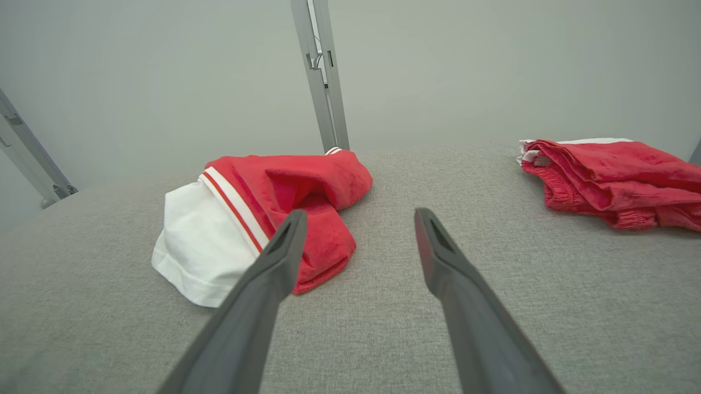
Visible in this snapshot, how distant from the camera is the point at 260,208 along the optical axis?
230 mm

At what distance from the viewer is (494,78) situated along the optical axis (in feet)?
2.089

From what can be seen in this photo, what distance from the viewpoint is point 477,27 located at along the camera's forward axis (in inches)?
22.97

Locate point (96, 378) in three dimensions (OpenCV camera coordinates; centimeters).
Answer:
(-19.0, 13.8, 19.1)

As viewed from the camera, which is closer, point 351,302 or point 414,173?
point 351,302

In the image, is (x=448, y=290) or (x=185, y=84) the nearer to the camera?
(x=448, y=290)

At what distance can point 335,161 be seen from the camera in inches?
10.82

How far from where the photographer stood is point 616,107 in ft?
2.090

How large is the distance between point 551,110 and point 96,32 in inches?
46.34

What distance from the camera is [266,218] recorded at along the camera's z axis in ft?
0.751

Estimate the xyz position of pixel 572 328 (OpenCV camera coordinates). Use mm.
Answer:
(148, 88, 172)

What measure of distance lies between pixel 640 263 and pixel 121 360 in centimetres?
41.2

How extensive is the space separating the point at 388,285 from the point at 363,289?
0.066ft

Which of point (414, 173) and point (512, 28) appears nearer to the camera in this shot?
point (414, 173)

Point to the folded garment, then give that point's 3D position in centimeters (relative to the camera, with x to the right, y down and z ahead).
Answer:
(608, 180), at (22.3, -1.3, 22.3)

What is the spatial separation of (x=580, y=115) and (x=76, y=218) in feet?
3.505

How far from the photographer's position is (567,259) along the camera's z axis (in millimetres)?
213

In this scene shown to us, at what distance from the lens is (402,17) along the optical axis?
590 millimetres
